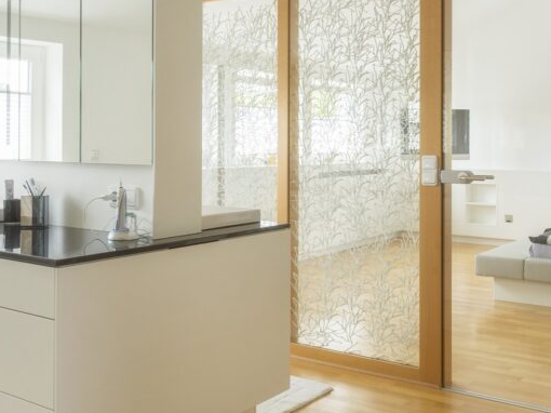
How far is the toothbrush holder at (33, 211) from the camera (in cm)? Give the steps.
Edge pixels: (35, 195), (35, 227)
True size ≈ 13.2 cm
Size in the image = 227 - 195 = 32 px
Focal length ≈ 710 px
Depth = focal length · true size / size in the image = 710 · 13.2 / 32 = 292.9 cm
